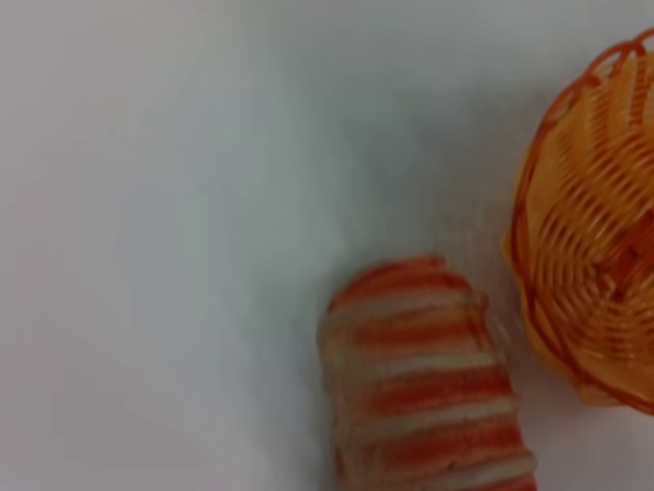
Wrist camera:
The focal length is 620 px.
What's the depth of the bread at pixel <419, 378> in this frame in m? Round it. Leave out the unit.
0.19
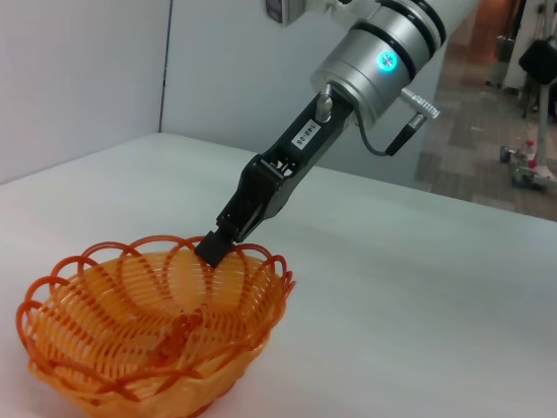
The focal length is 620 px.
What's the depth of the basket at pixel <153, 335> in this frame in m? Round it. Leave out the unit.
0.36
